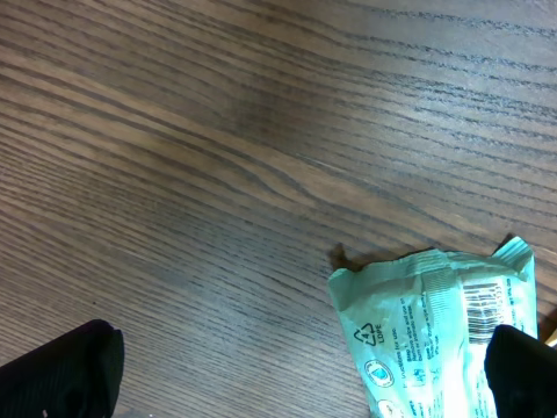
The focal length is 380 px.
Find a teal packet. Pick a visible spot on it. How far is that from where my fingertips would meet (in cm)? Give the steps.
Where the fingertips would meet: pixel (293, 343), depth ≈ 9.5 cm
Teal packet: pixel (424, 305), depth ≈ 14.6 cm
Ahead = object depth - fingertip depth = 14.6 - 9.5 = 5.1 cm
Right of the fingertips ≈ 5.0 cm
Down from the fingertips ≈ 0.4 cm
Straight-line distance = √(ahead² + right² + down²) = √(5.1² + 5.0² + 0.4²) = 7.2 cm
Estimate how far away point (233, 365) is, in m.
0.189
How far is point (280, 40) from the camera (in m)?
0.145
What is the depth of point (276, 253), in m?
0.170
